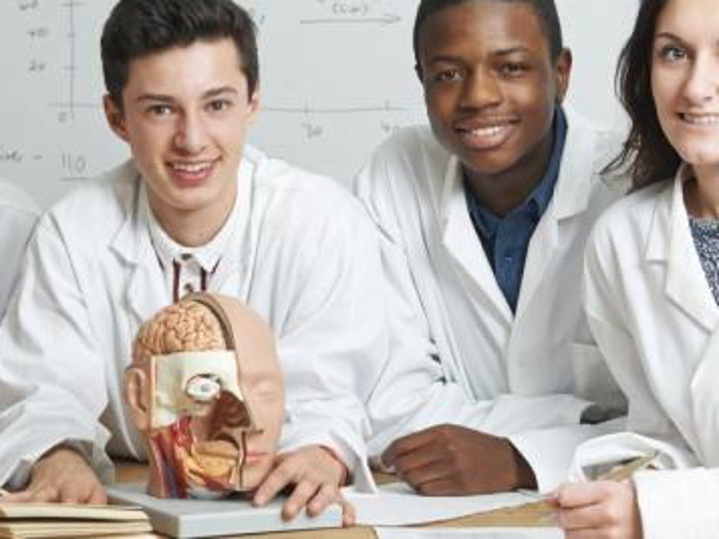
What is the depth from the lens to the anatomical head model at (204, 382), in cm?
183.5
